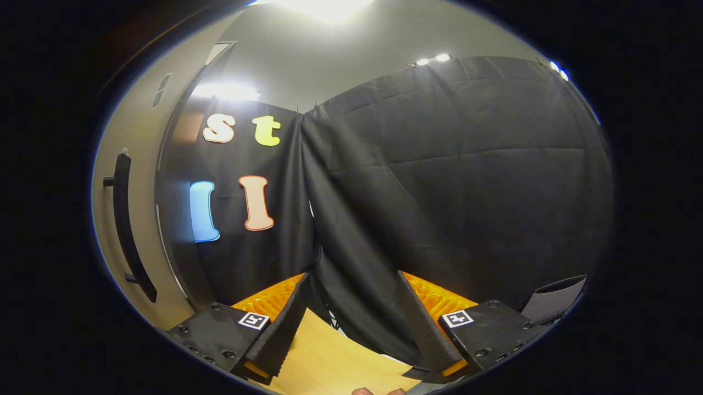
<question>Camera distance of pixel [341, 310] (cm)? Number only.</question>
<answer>78.9</answer>
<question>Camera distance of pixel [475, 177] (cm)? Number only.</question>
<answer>46.5</answer>
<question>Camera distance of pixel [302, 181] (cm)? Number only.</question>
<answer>101.1</answer>
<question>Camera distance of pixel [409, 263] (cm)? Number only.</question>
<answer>59.1</answer>
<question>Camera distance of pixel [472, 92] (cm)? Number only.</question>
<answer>44.6</answer>
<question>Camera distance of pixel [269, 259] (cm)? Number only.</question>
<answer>77.9</answer>
